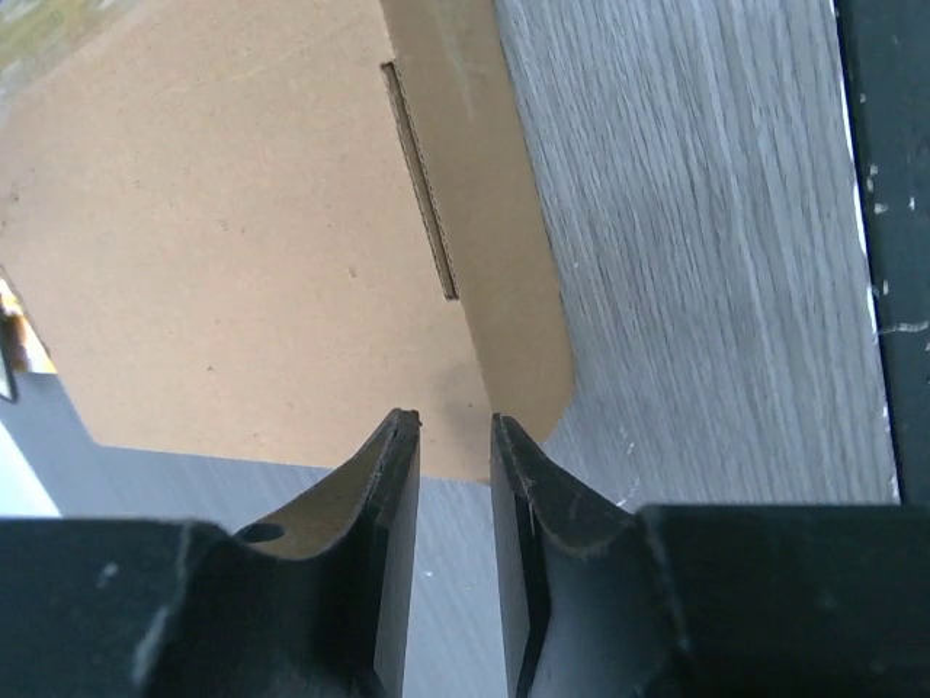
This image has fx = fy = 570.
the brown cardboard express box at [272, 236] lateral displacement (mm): 56 left
